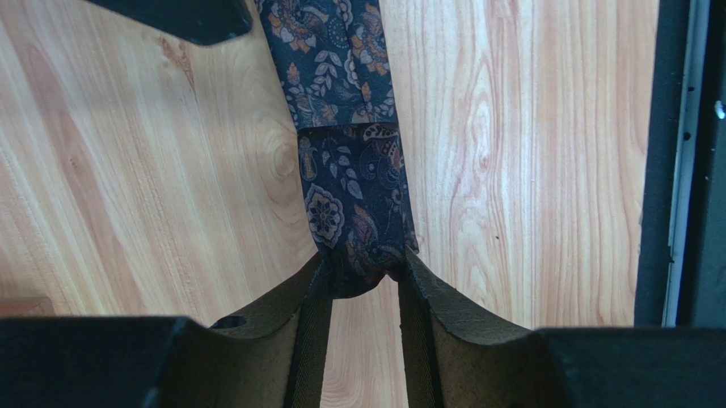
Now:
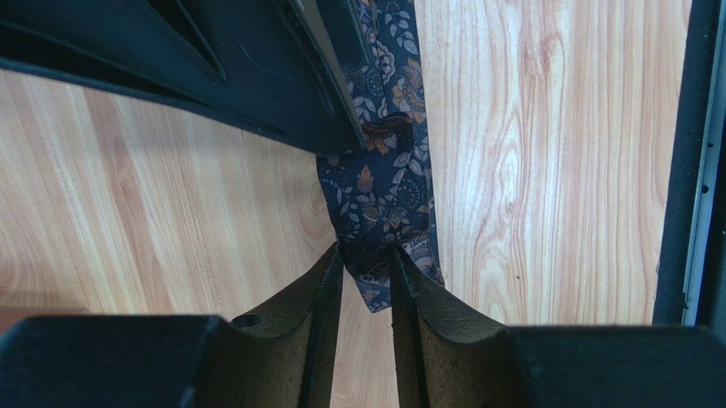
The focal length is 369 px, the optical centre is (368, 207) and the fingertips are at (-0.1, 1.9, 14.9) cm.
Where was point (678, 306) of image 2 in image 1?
[664, 261]
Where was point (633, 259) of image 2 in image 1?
[615, 212]
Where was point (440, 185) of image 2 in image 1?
[410, 142]
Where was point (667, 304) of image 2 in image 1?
[653, 259]
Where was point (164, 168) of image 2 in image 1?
[115, 139]
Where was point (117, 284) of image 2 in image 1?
[77, 268]
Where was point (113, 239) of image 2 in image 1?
[68, 220]
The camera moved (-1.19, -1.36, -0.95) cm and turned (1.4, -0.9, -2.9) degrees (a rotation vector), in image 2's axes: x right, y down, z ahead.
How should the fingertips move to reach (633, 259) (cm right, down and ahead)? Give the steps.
Same point in image 1: (615, 212)
Lens distortion: small
Corrected for the turn = (615, 212) rotated by (-1.4, 0.9, 2.9) degrees = (623, 234)
Shift in y = 234 − 259 = -25 px
Pixels from centre = 234 − 207 = 27 px
Depth = (focal length × move down − pixels from centre × move ahead) ÷ shift = (369 × (-1.36) − 27 × (-0.95)) ÷ (-25) = (-501.84 − (-25.65)) ÷ (-25) = -476.19 ÷ (-25) = 19.0 cm
Right of the camera ≈ 13.8 cm
Down from the camera ≈ 2.7 cm
From the fingertips = (right, down, depth) − fingertips = (13.8, 2.7, 19.0) − (-0.1, 1.9, 14.9) = (13.9, 0.8, 4.1) cm
If I closed now, would that point be between the fingertips? no
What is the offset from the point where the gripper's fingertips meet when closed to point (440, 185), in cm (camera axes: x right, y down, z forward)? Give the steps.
Same point in image 1: (410, 142)
Lens distortion: small
Corrected for the turn = (410, 142) rotated by (-1.4, 0.9, 2.9) degrees = (419, 153)
Shift in y = 153 − 185 = -32 px
Pixels from centre = 153 − 207 = -54 px
Depth = (focal length × move down − pixels from centre × move ahead) ÷ shift = (369 × (-1.36) − (-54) × (-0.95)) ÷ (-32) = (-501.84 − 51.3) ÷ (-32) = -553.14 ÷ (-32) = 17.3 cm
Right of the camera = (x − centre x) × depth ÷ focal length = (440 − 368) × 17.3 ÷ 369 = 3.4 cm
Down from the camera = (y − centre y) × depth ÷ focal length = (185 − 207) × 17.3 ÷ 369 = -1.0 cm
From the fingertips = (right, down, depth) − fingertips = (3.4, -1.0, 17.3) − (-0.1, 1.9, 14.9) = (3.5, -2.9, 2.4) cm
If I closed now, would that point be between the fingertips? no
